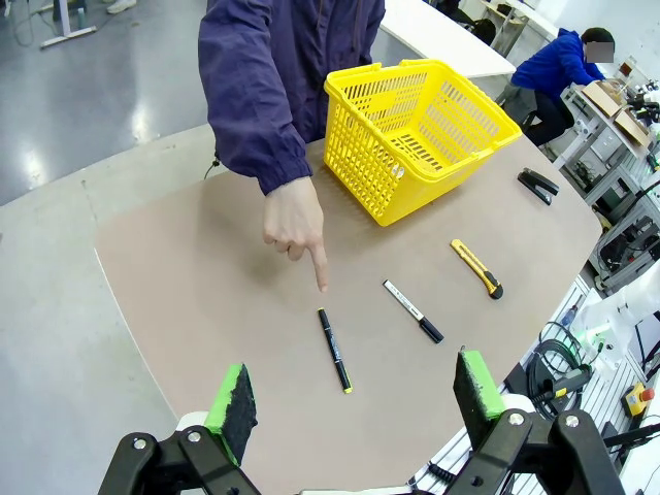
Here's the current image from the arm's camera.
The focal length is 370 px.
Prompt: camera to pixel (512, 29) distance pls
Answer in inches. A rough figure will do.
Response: I'd say 122 inches.

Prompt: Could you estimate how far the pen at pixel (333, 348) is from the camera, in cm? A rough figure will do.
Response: Around 53 centimetres.

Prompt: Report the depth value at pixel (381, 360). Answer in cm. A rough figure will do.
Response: That's 55 centimetres.

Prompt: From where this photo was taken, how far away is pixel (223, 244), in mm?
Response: Pixel (223, 244) sits about 582 millimetres away.

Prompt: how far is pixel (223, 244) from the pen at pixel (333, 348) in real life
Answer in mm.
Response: It's about 237 millimetres.

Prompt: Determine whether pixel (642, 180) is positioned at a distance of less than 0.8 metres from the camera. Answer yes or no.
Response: No.

